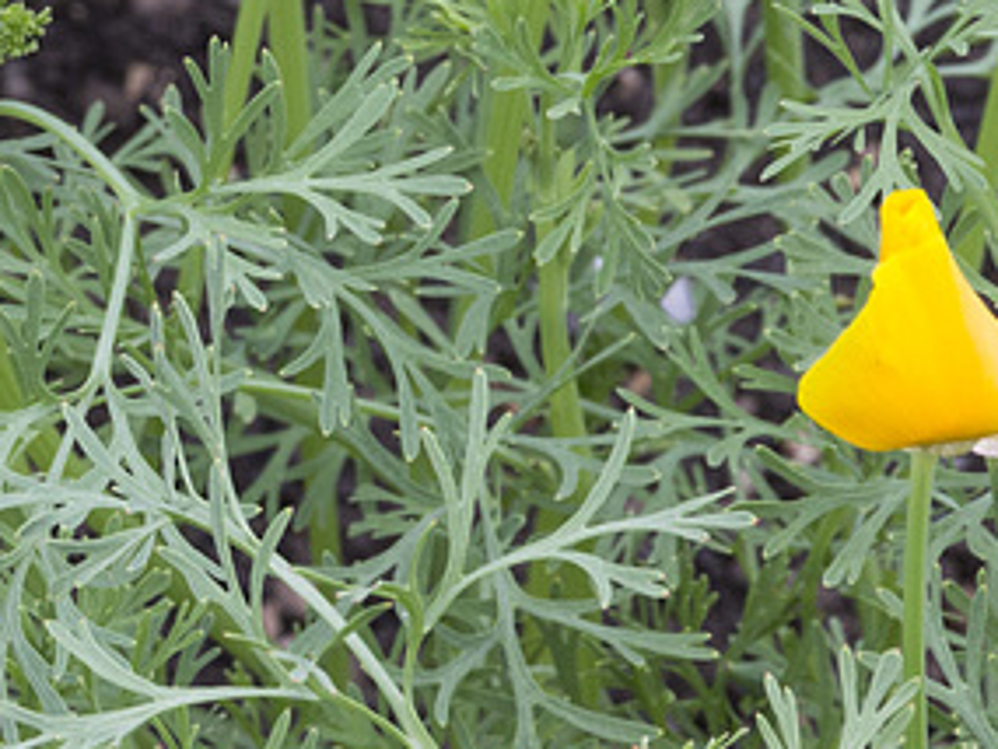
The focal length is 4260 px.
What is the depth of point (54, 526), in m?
0.663
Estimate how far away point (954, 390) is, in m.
0.571
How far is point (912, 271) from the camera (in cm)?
56.5
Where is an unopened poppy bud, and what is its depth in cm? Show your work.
Position in the image: (922, 355)
Edge pixels: (891, 194), (940, 449)
Span in pixels = √((940 - 891)² + (449 - 194)²) = 260 px
Physical span ≈ 3.5 cm
Distance = focal length · physical span / span in pixels = 4260 · 3.5 / 260 = 57.3 cm
